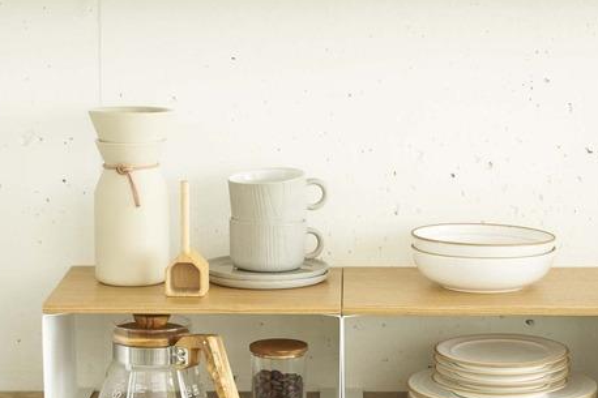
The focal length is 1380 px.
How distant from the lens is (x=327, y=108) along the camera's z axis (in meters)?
2.26

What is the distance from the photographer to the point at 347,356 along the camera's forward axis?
2.33 meters

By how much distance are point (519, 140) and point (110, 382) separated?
0.76m

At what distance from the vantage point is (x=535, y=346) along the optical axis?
2.19m

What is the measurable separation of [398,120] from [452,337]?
374mm

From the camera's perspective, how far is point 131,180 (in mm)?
2120

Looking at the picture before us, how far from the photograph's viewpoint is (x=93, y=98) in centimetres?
226

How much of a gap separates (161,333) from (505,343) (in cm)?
55

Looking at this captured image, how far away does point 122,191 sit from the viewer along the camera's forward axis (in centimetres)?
212

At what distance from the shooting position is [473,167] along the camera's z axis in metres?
2.26

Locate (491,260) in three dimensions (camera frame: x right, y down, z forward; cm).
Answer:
(29, 9, 205)

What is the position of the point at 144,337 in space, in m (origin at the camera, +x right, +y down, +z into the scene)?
(-0.23, 0.21, 2.08)

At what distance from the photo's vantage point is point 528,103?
88.3 inches

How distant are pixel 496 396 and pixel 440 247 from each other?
0.24 metres

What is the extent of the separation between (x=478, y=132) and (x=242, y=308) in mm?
517

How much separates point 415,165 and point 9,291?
71 cm

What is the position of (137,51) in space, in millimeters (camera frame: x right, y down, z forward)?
(-260, -238, 2250)

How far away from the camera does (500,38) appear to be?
2224mm
